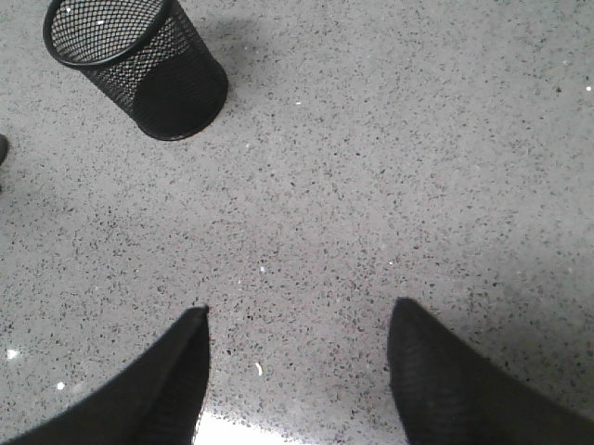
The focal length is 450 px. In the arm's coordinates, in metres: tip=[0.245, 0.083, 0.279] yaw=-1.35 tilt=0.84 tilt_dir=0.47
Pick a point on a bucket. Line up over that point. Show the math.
Bucket: pixel (140, 65)
Where the gripper would land: (380, 384)
Offset right in the picture ≈ -0.118 m
Offset up in the picture ≈ 0.186 m
Picture right, in the arm's axes = (cos(yaw), sin(yaw)) = (cos(-1.35), sin(-1.35)) = (0.219, -0.976)
Picture up, in the arm's axes = (-sin(yaw), cos(yaw)) = (0.976, 0.219)
Move = offset right × picture right + offset up × picture up = -0.118 × (0.219, -0.976) + 0.186 × (0.976, 0.219) = (0.156, 0.156) m
Target = tip + move = (0.245, 0.083) + (0.156, 0.156) = (0.401, 0.239) m
Distance to move = √(0.156² + 0.156²) = 0.221 m
Lined up already (within 0.02 m)? 0.221 ≥ 0.02, so no
